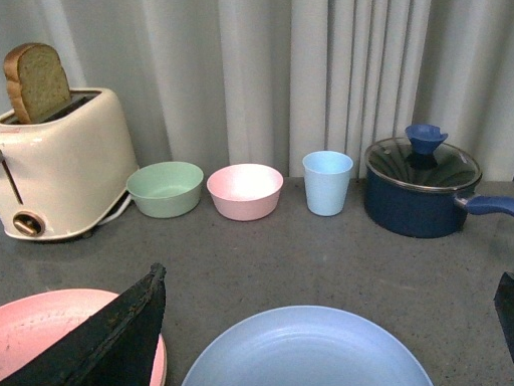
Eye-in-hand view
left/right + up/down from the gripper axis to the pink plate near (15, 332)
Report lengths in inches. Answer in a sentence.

Aiming the tool tip at the pink plate near (15, 332) without moving forward requires 11.5 inches to the left and 9.9 inches down.

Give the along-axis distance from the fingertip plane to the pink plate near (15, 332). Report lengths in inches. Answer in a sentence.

In the pointing direction, the distance still to close between the jaws and the pink plate near (15, 332) is 7.9 inches.

